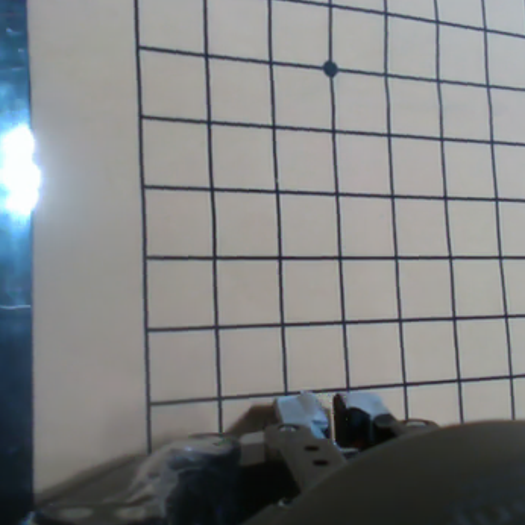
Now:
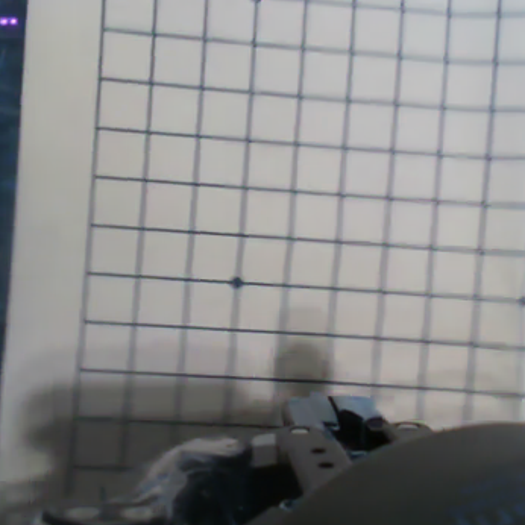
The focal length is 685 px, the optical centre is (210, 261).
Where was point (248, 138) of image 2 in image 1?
out of view
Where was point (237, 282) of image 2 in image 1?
[329, 70]
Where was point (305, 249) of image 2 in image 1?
[402, 31]
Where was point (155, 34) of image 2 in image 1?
out of view
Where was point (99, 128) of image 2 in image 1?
out of view
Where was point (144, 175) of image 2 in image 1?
out of view
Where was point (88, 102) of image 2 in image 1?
out of view
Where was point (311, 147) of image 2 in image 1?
out of view
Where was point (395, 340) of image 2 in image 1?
[506, 146]
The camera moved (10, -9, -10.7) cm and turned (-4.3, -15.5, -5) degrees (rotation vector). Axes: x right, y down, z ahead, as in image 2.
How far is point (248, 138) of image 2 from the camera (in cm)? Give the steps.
In image 1: out of view, so can't triangulate
Depth ~ 32.6 cm
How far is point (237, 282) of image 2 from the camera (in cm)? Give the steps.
In image 1: (329, 70)
Lens distortion: small
Without the rotation = (329, 70) rotated by (4.3, 15.5, 5) degrees = (562, 13)
Shift in x = 562 - 237 = 325 px
Pixels from centre = 562 - 210 = 352 px
Depth = (focal length * move right - pixels from centre * move ahead) / shift = (685 * 10 - 352 * (-10.7)) / 325 = (6850 - (-3766.4)) / 325 = 10616.4 / 325 = 32.7 cm
